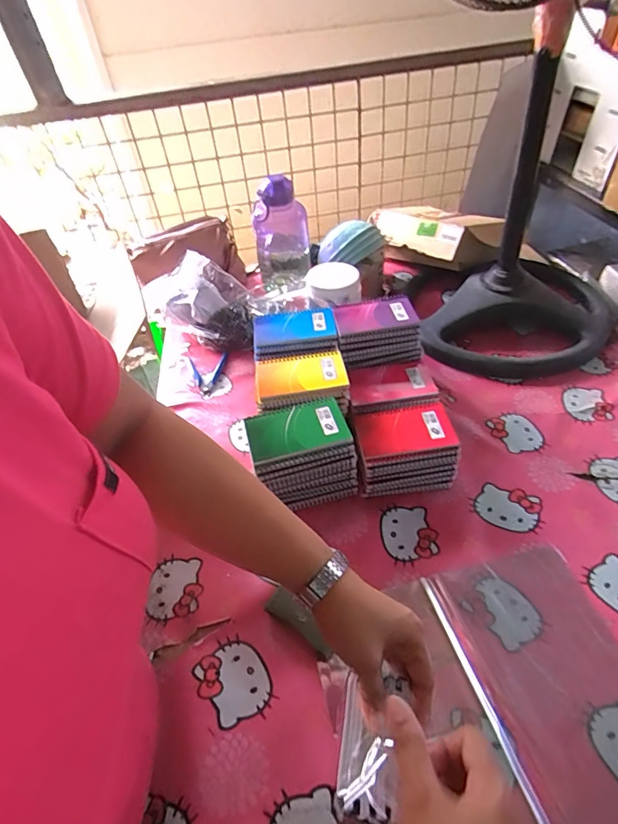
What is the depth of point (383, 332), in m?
0.719
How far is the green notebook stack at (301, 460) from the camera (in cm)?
63.4
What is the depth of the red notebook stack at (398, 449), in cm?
65.3
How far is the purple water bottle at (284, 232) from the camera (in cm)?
101.0
